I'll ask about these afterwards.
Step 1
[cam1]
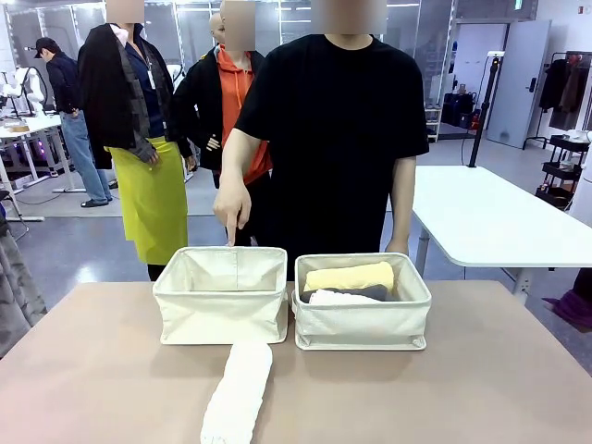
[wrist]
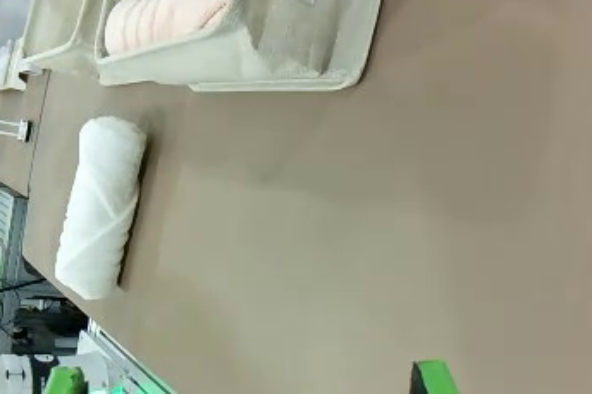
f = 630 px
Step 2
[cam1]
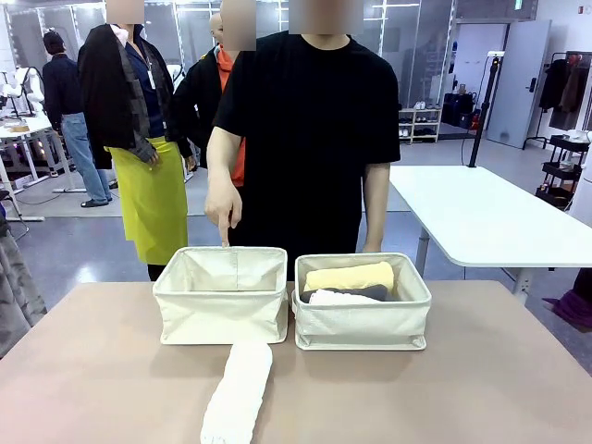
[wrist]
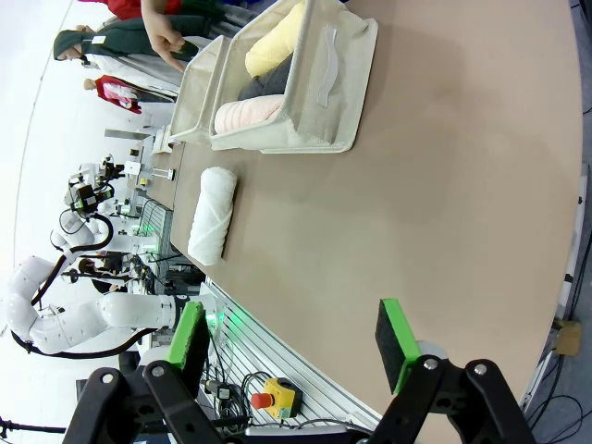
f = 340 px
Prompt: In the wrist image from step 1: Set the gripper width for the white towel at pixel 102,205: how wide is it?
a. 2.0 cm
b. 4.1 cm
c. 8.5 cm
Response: c. 8.5 cm

